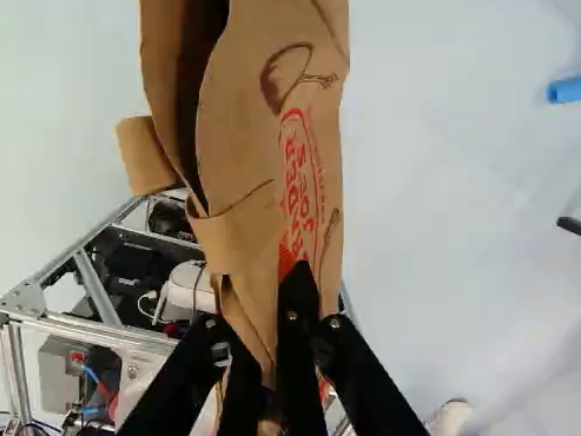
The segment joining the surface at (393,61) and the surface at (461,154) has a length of 348 millimetres.
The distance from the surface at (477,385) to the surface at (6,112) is 2053 millimetres.
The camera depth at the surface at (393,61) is 741 millimetres.
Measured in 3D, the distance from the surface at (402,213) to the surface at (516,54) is 514 millimetres.
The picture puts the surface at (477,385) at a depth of 1336 millimetres.
